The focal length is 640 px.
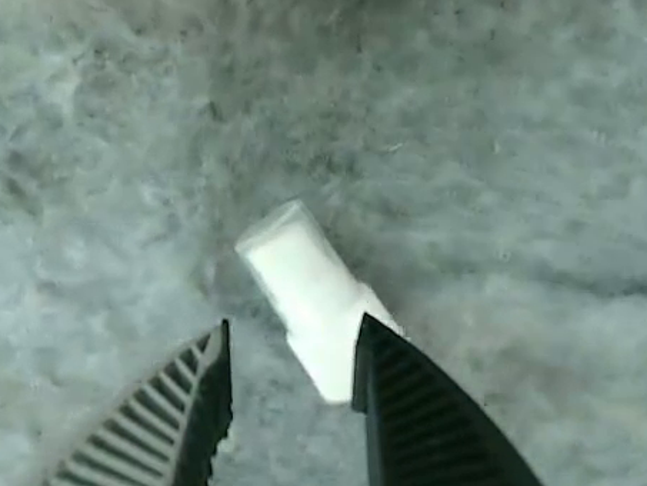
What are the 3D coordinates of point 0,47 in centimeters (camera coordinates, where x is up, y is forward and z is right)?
(4.2, 13.9, -7.0)

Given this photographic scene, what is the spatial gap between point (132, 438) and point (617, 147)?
5.01 inches

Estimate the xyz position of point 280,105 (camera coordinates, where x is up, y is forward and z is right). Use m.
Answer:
(0.031, 0.148, -0.010)

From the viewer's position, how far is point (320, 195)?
0.504 ft

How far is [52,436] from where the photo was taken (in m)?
0.161

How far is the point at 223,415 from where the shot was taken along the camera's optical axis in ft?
0.393

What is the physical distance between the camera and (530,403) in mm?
172

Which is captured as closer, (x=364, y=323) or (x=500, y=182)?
(x=364, y=323)

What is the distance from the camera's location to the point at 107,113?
14.4 centimetres

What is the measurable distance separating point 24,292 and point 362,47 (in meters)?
0.097

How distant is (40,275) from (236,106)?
0.061 m

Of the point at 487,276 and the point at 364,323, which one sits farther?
the point at 487,276

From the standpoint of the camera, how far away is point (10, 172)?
14.5 cm

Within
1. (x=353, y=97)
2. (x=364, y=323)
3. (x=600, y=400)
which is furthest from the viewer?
(x=600, y=400)

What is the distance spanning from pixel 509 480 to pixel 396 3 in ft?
0.338

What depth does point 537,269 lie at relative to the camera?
0.163 metres

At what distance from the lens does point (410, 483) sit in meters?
0.087

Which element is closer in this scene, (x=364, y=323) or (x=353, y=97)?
(x=364, y=323)

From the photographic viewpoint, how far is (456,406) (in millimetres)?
103

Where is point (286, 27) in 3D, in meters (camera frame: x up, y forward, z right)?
(0.047, 0.144, -0.008)

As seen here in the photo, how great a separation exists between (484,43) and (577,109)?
0.027 meters

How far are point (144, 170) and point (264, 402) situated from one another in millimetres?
66

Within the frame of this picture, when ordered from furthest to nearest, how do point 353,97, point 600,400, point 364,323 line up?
point 600,400, point 353,97, point 364,323
